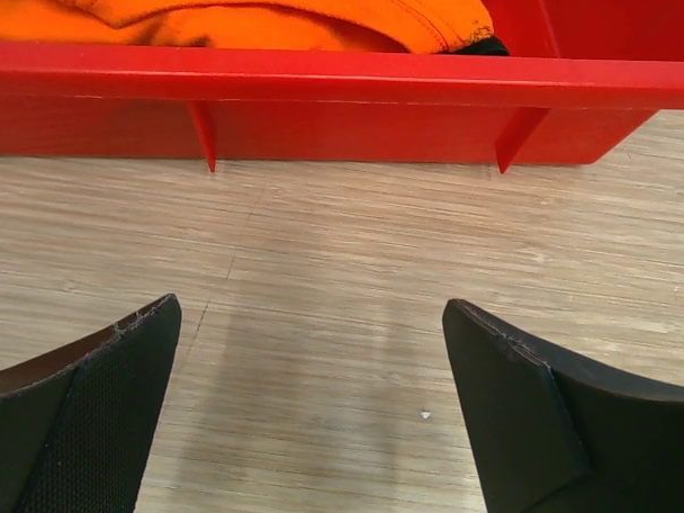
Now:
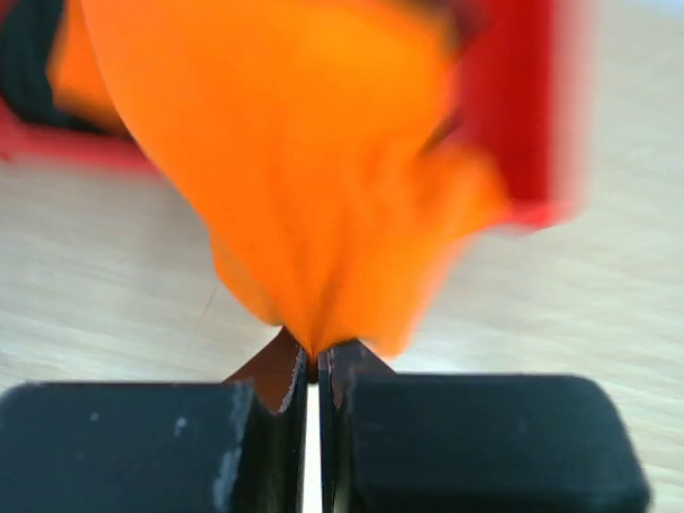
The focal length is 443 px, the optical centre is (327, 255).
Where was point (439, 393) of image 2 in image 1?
on the gripper
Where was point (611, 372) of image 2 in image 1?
out of view
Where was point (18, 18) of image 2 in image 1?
out of view
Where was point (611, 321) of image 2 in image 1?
out of view
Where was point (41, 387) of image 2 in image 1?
on the gripper
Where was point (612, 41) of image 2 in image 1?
out of view
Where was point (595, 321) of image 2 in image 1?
out of view
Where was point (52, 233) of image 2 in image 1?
out of view
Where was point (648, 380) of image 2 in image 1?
out of view
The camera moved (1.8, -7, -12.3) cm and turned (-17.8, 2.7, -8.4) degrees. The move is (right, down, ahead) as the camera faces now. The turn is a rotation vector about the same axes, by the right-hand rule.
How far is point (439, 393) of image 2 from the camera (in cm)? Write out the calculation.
Match in image 1: it moves with the camera, so can't triangulate
Depth by eye ≈ 3.3 cm
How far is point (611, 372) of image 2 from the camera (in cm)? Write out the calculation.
Match in image 1: out of view, so can't triangulate
Depth by eye ≈ 34.9 cm
